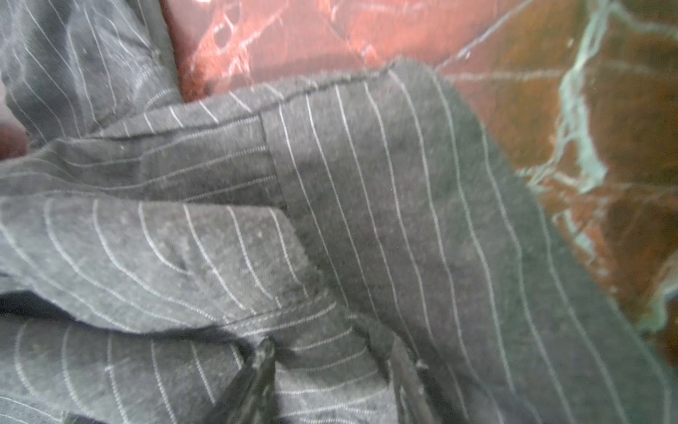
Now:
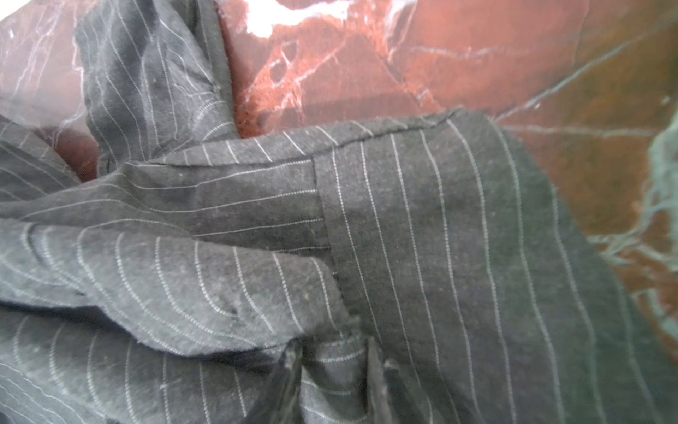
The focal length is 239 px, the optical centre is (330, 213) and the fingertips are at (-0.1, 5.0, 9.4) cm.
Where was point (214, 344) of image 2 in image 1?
[165, 315]
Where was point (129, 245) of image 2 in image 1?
[61, 204]
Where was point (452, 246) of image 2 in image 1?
[398, 187]
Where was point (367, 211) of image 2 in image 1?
[317, 163]
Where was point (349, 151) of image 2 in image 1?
[295, 104]
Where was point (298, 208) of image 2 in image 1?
[250, 167]
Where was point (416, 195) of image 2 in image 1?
[361, 140]
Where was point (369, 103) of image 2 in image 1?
[316, 63]
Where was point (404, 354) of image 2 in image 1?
[367, 302]
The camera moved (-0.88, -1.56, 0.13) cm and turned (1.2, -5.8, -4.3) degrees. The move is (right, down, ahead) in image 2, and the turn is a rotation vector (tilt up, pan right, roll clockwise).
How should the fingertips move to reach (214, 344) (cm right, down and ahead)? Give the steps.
Same point in image 1: (165, 315)
Lens distortion: small
Without the rotation = (165, 315) rotated by (-1.2, 5.8, 4.3) degrees = (191, 303)
Parallax in y = 303 - 344 = -41 px
Pixels from centre = 303 - 213 = 90 px
Depth = (focal length * move down - pixels from centre * move ahead) / parallax = (239 * (-1.56) - 90 * 0.13) / (-41) = (-372.84 - 11.7) / (-41) = -384.54 / (-41) = 9.4 cm
Right of the camera ~ -4.6 cm
Down from the camera ~ 4.8 cm
From the fingertips = (right, down, depth) - fingertips = (-4.6, 4.8, 9.4) - (-0.1, 5.0, 9.4) = (-4.5, -0.2, 0.0) cm
Between the fingers? maybe
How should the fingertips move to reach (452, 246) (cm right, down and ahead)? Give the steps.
Same point in image 1: (398, 187)
Lens distortion: small
Without the rotation = (398, 187) rotated by (-1.2, 5.8, 4.3) degrees = (427, 197)
Parallax in y = 197 - 246 = -49 px
Pixels from centre = 197 - 213 = -16 px
Depth = (focal length * move down - pixels from centre * move ahead) / parallax = (239 * (-1.56) - (-16) * 0.13) / (-49) = (-372.84 - (-2.08)) / (-49) = -370.76 / (-49) = 7.6 cm
Right of the camera = (x - centre x) * depth / focal length = (452 - 330) * 7.6 / 239 = 3.9 cm
Down from the camera = (y - centre y) * depth / focal length = (246 - 213) * 7.6 / 239 = 1.0 cm
From the fingertips = (right, down, depth) - fingertips = (3.9, 1.0, 7.6) - (-0.1, 5.0, 9.4) = (4.0, -4.0, -1.8) cm
Between the fingers? no
